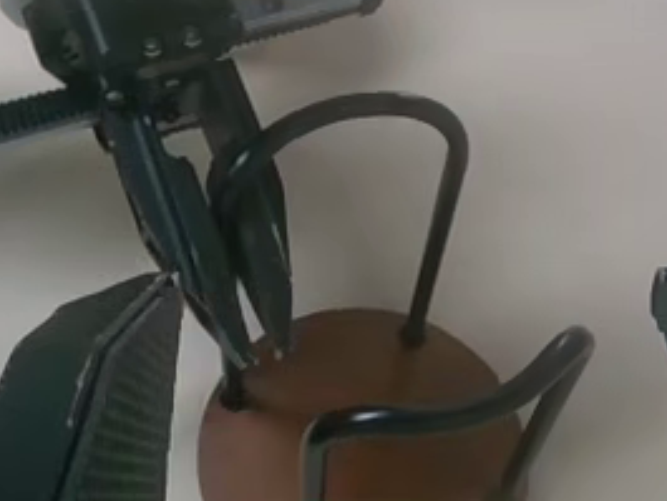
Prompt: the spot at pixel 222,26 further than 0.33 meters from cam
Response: No.

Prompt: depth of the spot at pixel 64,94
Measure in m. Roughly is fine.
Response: Approx. 0.25 meters.

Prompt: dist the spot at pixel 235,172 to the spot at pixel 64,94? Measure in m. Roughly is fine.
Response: Approx. 0.05 meters.

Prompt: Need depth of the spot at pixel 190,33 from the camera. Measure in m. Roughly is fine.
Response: Approx. 0.24 meters.

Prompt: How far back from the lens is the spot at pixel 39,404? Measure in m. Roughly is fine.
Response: Approx. 0.07 meters.

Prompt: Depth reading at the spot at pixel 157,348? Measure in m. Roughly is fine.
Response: Approx. 0.09 meters.

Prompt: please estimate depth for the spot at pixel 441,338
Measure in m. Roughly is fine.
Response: Approx. 0.33 meters.

